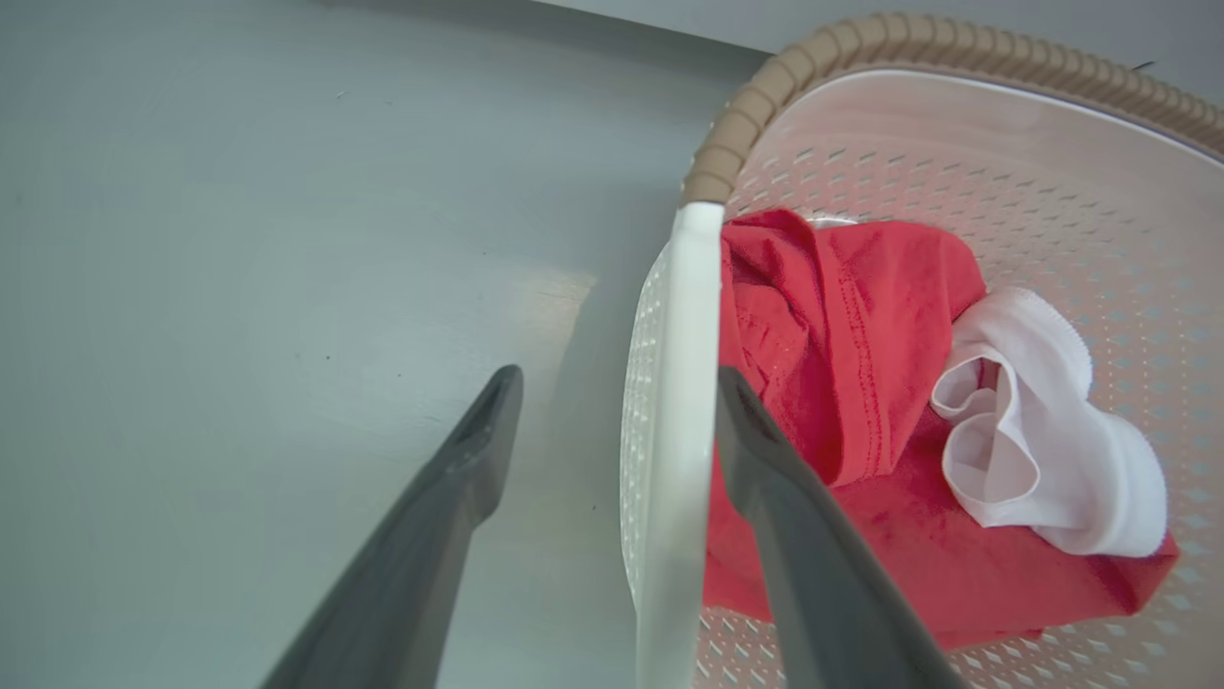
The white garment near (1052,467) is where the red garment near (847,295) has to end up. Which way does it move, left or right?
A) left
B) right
B
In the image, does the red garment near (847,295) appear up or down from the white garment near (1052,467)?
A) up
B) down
A
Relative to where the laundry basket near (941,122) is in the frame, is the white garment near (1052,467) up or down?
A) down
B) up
A
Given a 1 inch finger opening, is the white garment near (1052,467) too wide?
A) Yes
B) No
A
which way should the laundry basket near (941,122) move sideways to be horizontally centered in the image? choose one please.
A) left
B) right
A
